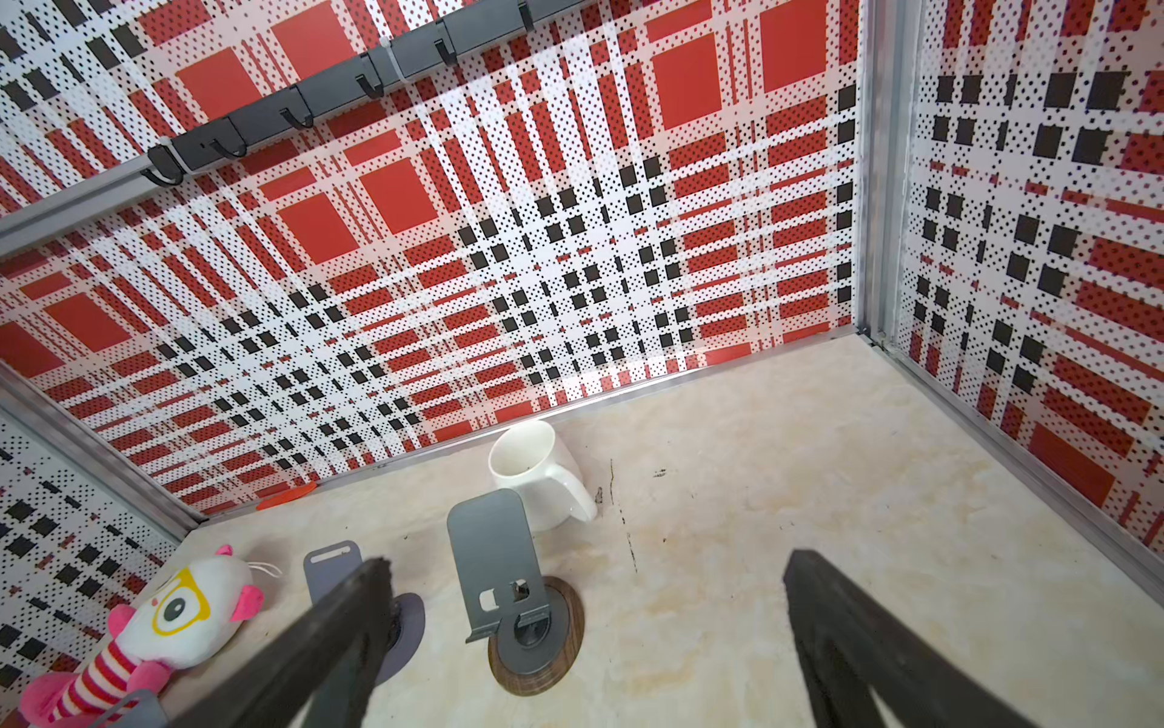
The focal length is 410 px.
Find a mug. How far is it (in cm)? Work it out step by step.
Pixel: (547, 489)
Edges: (512, 427), (560, 523)
Size in the image = √((560 − 512)² + (523 − 427)²) = 107 px
Physical size ≈ 11.6 cm
Depth = focal length × physical size / size in the image = 410 × 11.6 / 107 = 44.4 cm
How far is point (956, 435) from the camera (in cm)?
39.6
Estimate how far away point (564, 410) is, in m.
0.660
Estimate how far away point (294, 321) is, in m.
0.581
